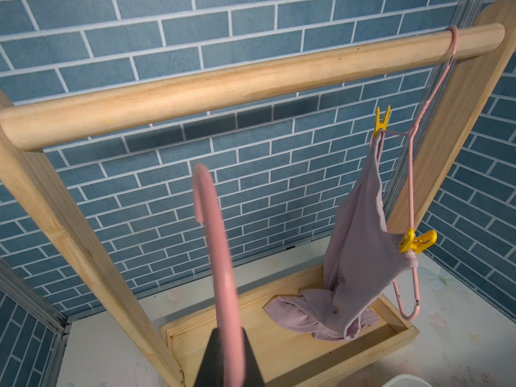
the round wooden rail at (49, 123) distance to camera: 15.4 cm.
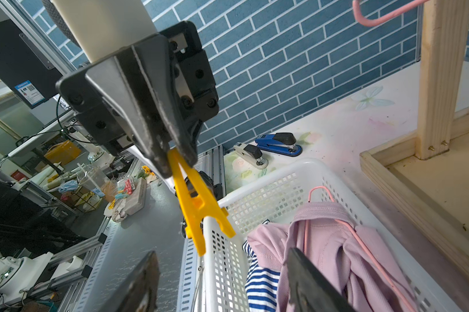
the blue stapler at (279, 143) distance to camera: 58.1 cm.
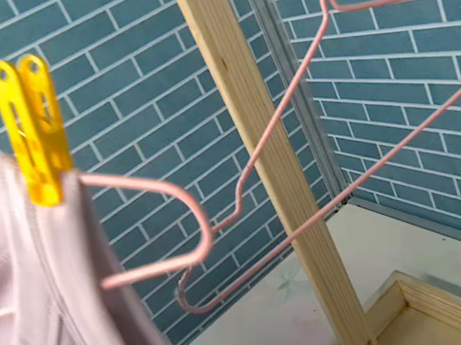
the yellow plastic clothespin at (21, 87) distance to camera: 18.2 cm.
